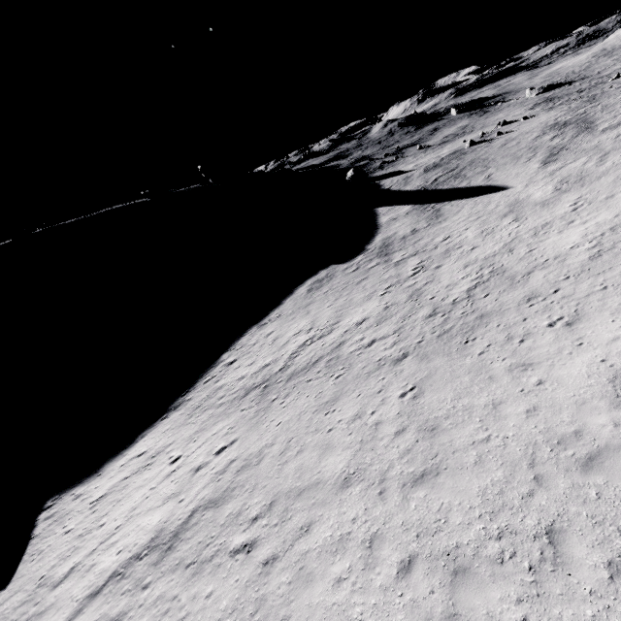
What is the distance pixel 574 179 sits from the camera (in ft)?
83.4

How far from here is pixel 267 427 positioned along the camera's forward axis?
15.4 metres

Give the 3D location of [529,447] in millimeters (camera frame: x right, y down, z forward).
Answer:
(6105, 3831, 8664)

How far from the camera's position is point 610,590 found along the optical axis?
5.76m

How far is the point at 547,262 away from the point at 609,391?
33.7ft

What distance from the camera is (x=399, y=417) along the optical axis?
11812 millimetres

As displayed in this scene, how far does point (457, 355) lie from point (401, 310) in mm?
6474

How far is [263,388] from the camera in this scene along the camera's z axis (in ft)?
62.6

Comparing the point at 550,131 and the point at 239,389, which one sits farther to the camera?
the point at 550,131

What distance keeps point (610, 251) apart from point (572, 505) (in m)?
14.0

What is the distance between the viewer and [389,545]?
811 cm

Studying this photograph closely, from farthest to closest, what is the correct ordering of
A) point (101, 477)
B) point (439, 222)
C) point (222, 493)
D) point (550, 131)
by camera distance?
point (550, 131), point (439, 222), point (101, 477), point (222, 493)

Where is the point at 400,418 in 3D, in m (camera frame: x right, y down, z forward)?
(3.40, 4.09, 11.75)

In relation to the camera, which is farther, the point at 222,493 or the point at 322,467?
the point at 222,493

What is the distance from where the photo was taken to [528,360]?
11438 mm

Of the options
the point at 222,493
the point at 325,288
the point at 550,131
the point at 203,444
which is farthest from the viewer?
the point at 550,131

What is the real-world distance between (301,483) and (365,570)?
3.82 m

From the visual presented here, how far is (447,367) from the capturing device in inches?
512

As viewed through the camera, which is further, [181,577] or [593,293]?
[593,293]

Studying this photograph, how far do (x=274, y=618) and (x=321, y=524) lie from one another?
7.97 ft

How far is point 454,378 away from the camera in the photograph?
40.2 ft

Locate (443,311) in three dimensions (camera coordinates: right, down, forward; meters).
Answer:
(7.33, 0.08, 17.06)

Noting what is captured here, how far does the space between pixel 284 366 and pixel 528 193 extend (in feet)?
88.2
